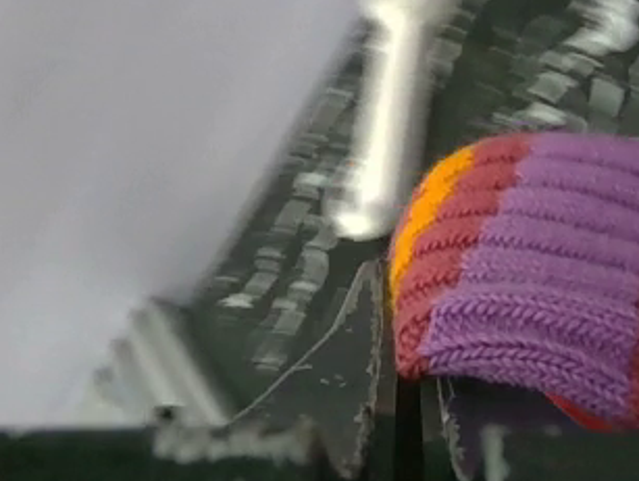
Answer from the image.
How much distance separates the camera from the spot at 500,84? Answer in cm. Number only.
=> 48.1
In terms of depth, which comes first from the camera: the spot at 473,100 or the spot at 67,257?
=> spot at 473,100
Of the spot at 250,319 and the spot at 169,277, which is a longer way from the camera?
=> spot at 169,277
Find the distance between the spot at 612,61 and the camera. Answer in cm. Number only.
=> 41.8
What is the distance between the camera and the spot at 261,100? Answer in cm. Number only.
=> 68.1
Checking: how far is the spot at 473,100 from the spot at 169,277? Answer in cm. Number only.
=> 33.5
